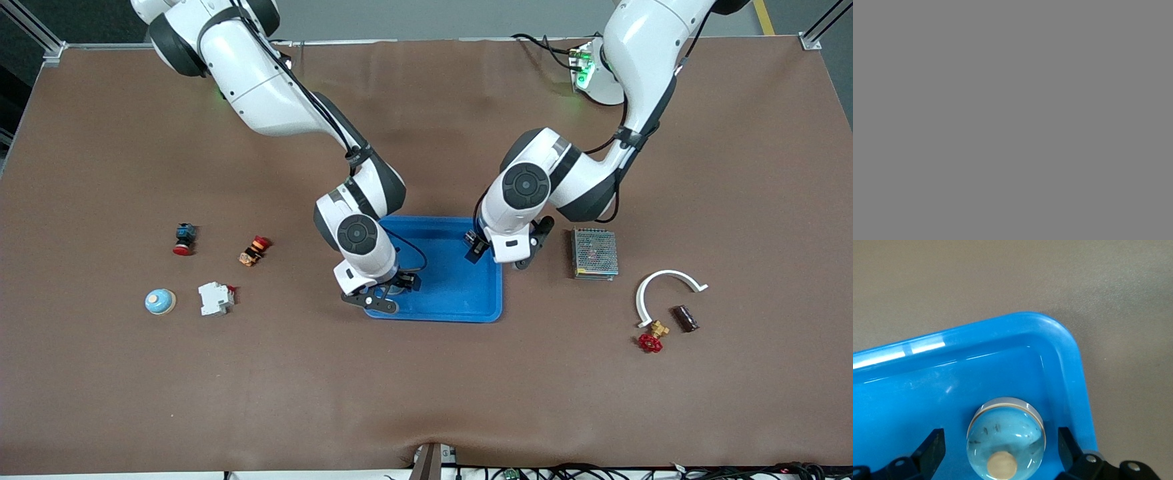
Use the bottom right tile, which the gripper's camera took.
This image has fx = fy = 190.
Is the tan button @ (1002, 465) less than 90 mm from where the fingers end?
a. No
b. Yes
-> b.
